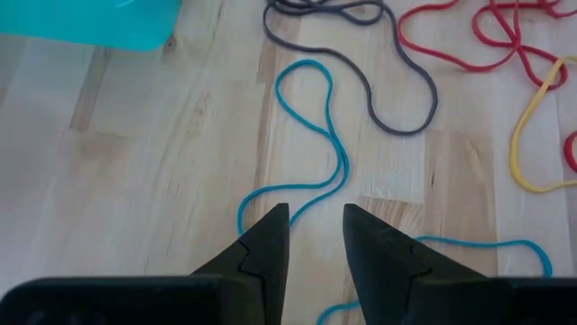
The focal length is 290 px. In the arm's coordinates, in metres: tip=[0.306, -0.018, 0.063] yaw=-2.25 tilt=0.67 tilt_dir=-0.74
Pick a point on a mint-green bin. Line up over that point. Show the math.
Mint-green bin: pixel (121, 23)
Where the gripper would land: (303, 232)
Error right in the picture ≈ -0.102 m
Error up in the picture ≈ 0.107 m
Picture right, in the arm's axes = (cos(yaw), sin(yaw)) = (cos(-2.25), sin(-2.25)) = (-0.628, -0.778)
Picture up, in the arm's axes = (-sin(yaw), cos(yaw)) = (0.778, -0.628)
Move = error right × picture right + error up × picture up = -0.102 × (-0.628, -0.778) + 0.107 × (0.778, -0.628) = (0.147, 0.012) m
New position = tip + move = (0.306, -0.018) + (0.147, 0.012) = (0.453, -0.006) m
Distance to move = √(0.147² + 0.012²) = 0.147 m
Already lined up (within 0.02 m)? 0.147 ≥ 0.02, so no
